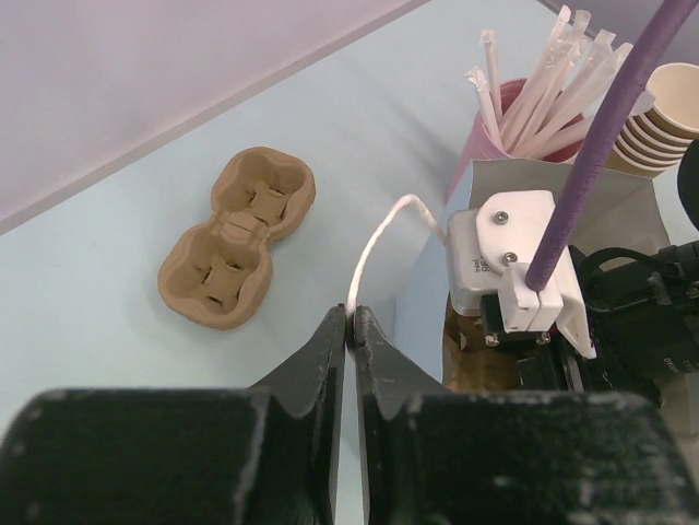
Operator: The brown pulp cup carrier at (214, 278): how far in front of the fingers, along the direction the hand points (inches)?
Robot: 8.4 in
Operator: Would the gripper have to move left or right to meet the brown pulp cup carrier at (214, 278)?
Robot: left
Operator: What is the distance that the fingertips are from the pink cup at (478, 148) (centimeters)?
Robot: 32.7 cm
